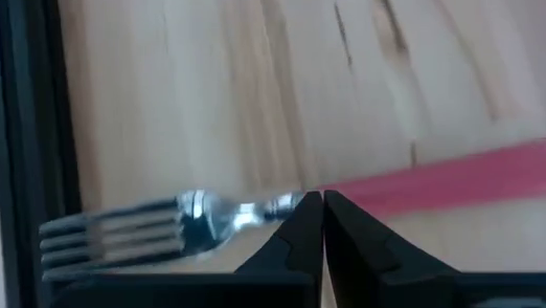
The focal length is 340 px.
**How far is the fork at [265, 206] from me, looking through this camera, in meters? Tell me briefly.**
0.130 m.

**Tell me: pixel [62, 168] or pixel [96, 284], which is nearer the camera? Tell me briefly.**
That would be pixel [96, 284].

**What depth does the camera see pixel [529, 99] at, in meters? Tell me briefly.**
Its depth is about 0.117 m.

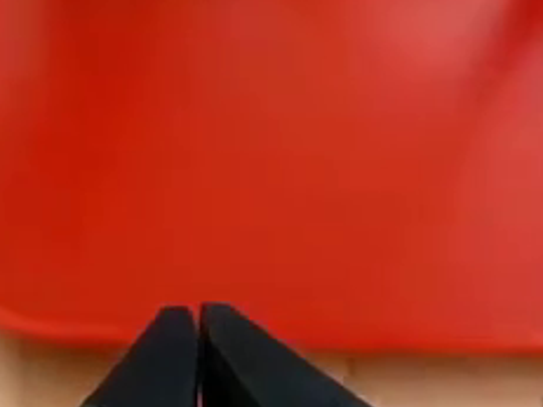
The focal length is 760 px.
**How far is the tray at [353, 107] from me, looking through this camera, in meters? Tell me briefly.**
0.423 m.

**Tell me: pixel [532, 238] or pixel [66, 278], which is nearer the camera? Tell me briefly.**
That would be pixel [66, 278].

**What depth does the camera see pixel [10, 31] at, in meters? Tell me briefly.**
Its depth is about 0.392 m.

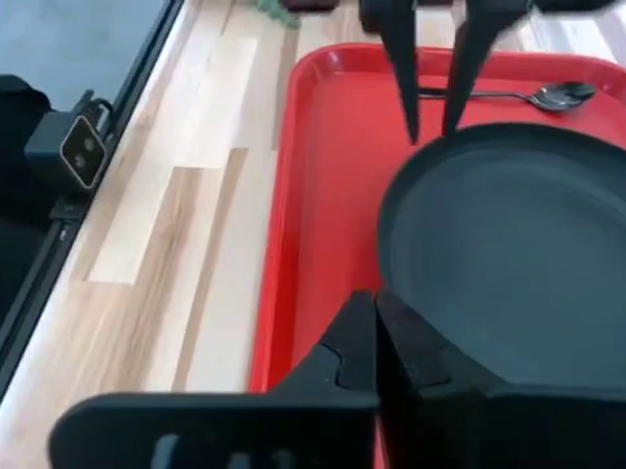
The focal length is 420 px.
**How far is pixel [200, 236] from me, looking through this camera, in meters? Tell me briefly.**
0.315 m.

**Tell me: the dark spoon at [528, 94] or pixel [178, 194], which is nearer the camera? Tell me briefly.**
That would be pixel [178, 194].

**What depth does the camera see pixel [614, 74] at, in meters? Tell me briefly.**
Its depth is about 0.410 m.

